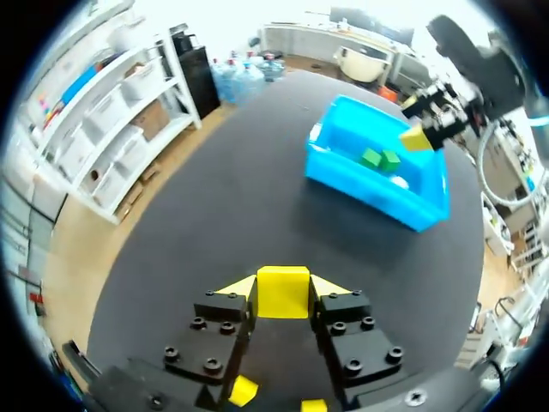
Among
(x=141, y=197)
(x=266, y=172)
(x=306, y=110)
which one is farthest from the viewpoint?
(x=141, y=197)

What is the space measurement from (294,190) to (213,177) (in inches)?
5.42

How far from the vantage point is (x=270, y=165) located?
294 mm

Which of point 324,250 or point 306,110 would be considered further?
point 306,110

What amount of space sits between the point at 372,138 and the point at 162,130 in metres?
1.55

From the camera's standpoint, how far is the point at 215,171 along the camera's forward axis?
29.0 cm

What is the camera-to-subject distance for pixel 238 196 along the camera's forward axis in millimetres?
269

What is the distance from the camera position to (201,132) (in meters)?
1.36

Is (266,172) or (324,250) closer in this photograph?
(324,250)

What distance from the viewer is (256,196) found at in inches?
10.60

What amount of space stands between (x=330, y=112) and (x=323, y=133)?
0.04 m

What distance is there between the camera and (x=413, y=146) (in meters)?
0.14

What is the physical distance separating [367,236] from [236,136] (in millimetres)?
295

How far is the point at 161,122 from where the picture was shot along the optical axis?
112.1 centimetres

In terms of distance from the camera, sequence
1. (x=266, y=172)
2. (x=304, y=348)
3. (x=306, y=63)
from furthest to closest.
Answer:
1. (x=306, y=63)
2. (x=266, y=172)
3. (x=304, y=348)

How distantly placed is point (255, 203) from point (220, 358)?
8.99 inches

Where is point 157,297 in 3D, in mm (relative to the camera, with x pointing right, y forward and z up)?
(-189, 200, -132)

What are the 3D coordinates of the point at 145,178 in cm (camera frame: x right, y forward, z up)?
(-108.5, 111.0, 25.0)

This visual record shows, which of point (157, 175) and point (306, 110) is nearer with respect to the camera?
point (306, 110)

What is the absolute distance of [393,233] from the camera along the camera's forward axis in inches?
9.58

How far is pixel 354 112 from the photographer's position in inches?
11.31

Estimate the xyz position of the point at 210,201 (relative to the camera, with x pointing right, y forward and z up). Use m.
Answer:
(-0.112, 0.266, 0.013)

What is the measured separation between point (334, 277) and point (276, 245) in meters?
0.09
